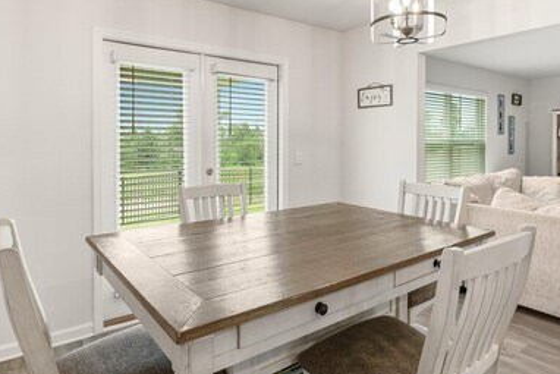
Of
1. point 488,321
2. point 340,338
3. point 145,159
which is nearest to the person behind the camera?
point 488,321

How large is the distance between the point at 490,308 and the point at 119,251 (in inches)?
50.8

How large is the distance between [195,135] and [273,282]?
2.07 meters

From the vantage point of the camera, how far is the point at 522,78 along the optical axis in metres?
6.09

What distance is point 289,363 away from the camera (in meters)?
1.44

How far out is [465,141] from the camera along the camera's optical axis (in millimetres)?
5302

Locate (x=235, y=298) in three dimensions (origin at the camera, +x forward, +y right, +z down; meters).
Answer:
(1.14, -0.12, 0.30)

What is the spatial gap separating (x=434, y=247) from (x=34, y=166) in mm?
2321

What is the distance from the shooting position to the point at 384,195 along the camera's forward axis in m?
3.69

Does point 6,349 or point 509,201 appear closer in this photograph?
point 6,349

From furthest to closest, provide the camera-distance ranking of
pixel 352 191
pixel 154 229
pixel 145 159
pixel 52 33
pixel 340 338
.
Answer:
pixel 352 191, pixel 145 159, pixel 52 33, pixel 154 229, pixel 340 338

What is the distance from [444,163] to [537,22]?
8.77 ft

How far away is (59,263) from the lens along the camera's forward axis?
8.71 feet

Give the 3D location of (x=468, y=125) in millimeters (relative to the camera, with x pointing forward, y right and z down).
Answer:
(5309, 2549, -843)

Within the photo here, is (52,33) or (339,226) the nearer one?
(339,226)

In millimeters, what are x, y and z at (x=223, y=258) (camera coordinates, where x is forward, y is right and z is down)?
(1499, -202, 253)

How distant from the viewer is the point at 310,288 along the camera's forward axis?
1.20m

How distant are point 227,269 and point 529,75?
6.31 m

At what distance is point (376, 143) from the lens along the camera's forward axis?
12.2 ft

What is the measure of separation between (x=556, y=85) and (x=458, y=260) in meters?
6.57

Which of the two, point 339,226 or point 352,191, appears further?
point 352,191

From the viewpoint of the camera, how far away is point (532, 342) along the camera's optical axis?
8.32 feet

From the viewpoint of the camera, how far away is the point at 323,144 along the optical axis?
154 inches
